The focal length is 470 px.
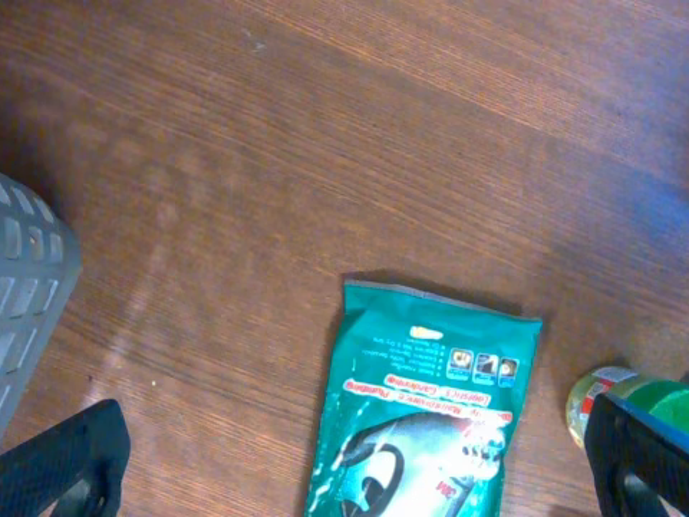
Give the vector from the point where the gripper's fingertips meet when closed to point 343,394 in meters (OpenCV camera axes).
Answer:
(-0.003, 0.059, 0.223)

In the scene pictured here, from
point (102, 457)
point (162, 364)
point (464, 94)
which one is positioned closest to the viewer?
point (102, 457)

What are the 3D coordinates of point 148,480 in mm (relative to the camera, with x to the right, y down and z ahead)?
(-135, 153, 324)

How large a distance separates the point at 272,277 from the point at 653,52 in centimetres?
34.7

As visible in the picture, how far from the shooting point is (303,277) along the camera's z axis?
1.109 ft

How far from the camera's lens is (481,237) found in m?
0.34

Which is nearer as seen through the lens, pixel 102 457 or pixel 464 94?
pixel 102 457

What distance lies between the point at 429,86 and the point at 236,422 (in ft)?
0.93

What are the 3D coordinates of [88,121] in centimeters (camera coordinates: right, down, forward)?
(-18.8, -10.1, 34.6)

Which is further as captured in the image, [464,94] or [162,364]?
[464,94]

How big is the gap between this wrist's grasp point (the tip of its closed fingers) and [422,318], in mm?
226

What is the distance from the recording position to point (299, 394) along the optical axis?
331mm

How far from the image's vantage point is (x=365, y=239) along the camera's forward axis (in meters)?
0.34

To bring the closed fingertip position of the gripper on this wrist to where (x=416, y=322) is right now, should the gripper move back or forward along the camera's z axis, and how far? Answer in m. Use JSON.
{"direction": "forward", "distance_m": 0.219}

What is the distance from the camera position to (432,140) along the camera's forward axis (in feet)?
1.14

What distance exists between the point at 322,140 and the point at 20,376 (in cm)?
25.5

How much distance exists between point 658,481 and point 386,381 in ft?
0.81

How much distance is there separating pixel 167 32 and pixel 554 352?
14.74 inches

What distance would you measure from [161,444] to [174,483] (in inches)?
1.10

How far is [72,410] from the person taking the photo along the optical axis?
12.89 inches

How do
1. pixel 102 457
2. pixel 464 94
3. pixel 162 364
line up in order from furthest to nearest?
pixel 464 94 → pixel 162 364 → pixel 102 457

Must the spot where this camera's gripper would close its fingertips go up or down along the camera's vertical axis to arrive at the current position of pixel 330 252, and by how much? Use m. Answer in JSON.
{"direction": "up", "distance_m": 0.039}

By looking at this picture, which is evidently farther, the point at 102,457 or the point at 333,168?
the point at 333,168

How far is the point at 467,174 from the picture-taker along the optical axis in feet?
1.14

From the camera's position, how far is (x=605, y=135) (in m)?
0.35

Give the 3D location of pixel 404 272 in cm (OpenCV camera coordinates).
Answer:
(4.4, 1.0, 34.0)

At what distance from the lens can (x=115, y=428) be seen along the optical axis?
9.3cm
